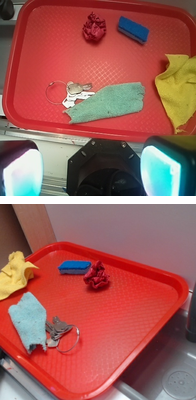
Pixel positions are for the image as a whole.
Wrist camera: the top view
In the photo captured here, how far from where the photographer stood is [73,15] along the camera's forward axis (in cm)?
32.4

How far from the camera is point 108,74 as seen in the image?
1.040ft

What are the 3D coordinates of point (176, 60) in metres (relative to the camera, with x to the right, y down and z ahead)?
(0.171, -0.081, 0.297)

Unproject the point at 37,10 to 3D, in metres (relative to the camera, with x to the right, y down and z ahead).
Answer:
(-0.152, -0.225, 0.320)

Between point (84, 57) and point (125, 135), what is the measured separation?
19.9 cm

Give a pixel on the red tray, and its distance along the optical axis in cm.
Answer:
(44, 44), 31.3 cm

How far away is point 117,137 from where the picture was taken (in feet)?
0.949

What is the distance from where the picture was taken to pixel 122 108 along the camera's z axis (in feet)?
0.999

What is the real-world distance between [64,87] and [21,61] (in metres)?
0.124

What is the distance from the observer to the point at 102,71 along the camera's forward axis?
31.7cm

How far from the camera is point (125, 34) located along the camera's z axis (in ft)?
1.071

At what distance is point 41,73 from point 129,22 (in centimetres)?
23.7

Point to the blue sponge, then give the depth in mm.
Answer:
(133, 30), 313 mm

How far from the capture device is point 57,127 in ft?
0.947

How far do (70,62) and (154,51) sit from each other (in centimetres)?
20.3

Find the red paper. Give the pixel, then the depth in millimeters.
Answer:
[94, 27], 302 millimeters

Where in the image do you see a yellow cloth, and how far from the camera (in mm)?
(183, 87), 308 mm

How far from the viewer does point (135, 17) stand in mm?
331

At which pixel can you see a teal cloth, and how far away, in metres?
(110, 102), 0.303 metres
